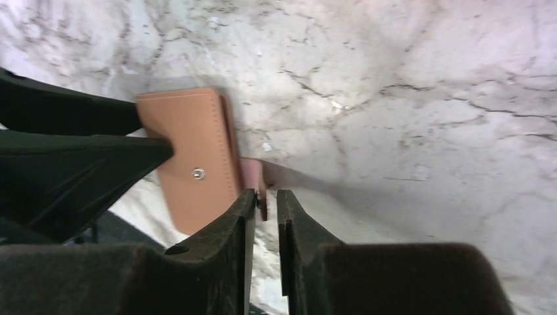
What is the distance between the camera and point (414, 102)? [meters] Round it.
0.12
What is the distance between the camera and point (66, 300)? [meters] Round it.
0.03
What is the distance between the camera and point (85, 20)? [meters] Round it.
0.22
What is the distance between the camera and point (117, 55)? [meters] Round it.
0.21
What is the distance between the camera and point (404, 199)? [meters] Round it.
0.13
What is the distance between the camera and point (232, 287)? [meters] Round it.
0.07
